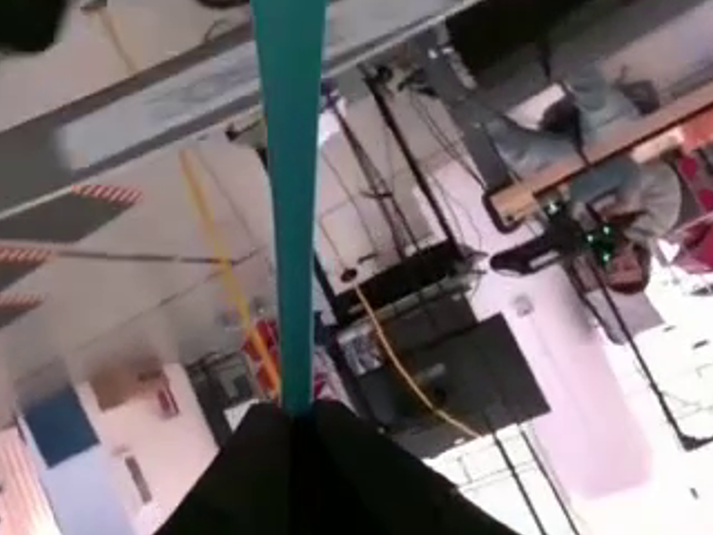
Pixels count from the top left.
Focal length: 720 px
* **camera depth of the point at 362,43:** 180mm
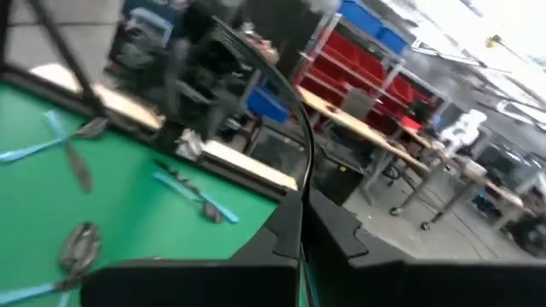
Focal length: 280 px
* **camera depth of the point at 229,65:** 363mm
